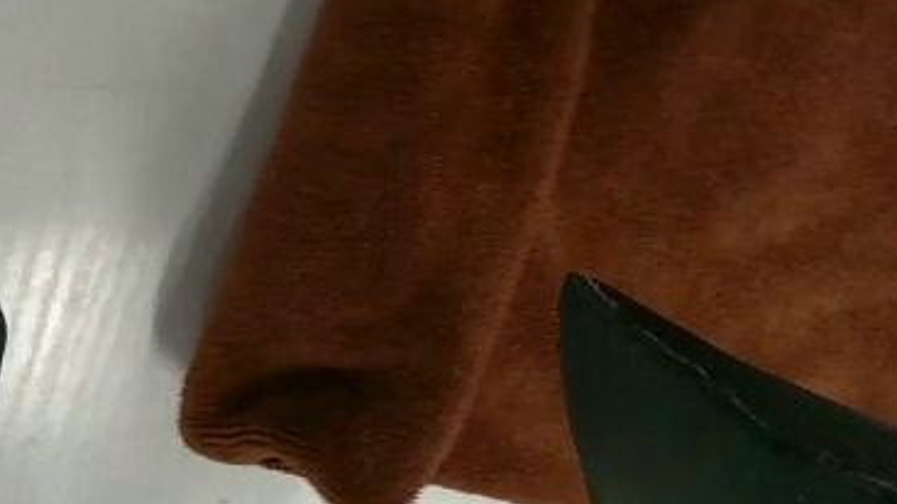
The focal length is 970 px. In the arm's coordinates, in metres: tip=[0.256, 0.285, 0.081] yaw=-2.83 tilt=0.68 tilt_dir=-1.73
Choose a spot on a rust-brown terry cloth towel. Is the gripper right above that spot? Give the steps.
Rust-brown terry cloth towel: at (754, 111)
Spot straight below the gripper: (191, 202)
Offset right in the image: about 0.134 m
Offset up in the image: about 0.011 m
Image right, in the arm's axes = (cos(yaw), sin(yaw)) = (cos(-2.83), sin(-2.83)) = (-0.952, -0.307)
Image up, in the arm's axes = (-sin(yaw), cos(yaw)) = (0.307, -0.952)
Move = offset right * image right + offset up * image up = 0.134 * (-0.952, -0.307) + 0.011 * (0.307, -0.952) = (-0.124, -0.052) m
Target = tip + move = (0.256, 0.285) + (-0.124, -0.052) = (0.132, 0.233) m
Distance to move = sqrt((-0.124)^2 + (-0.052)^2) = 0.134 m
Lined up (within 0.02 m)? 0.134 >= 0.02, so no
